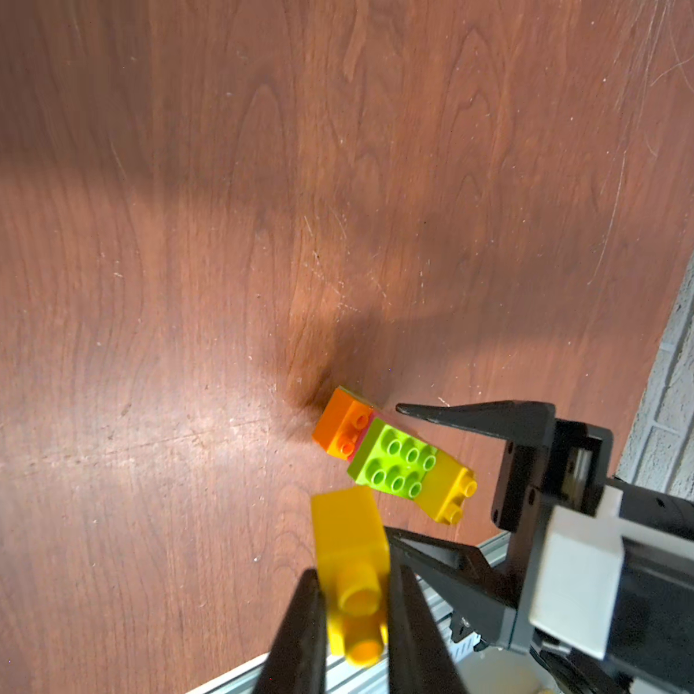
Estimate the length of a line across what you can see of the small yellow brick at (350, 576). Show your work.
Actual span ≈ 1.4 cm
Opposite edges: (319, 580), (388, 573)
Span in the image = sqrt((388 - 319)^2 + (580 - 573)^2) = 69 px
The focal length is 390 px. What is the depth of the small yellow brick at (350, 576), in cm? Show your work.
Distance from the camera = focal length * actual span / span in the image = 390 * 1.4 / 69 = 7.9 cm
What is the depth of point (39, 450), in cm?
17.9
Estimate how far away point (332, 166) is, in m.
0.213
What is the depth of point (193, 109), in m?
0.172
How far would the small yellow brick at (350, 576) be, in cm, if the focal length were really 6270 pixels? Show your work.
Distance from the camera = focal length * actual span / span in the image = 6270 * 1.4 / 69 = 127.2 cm
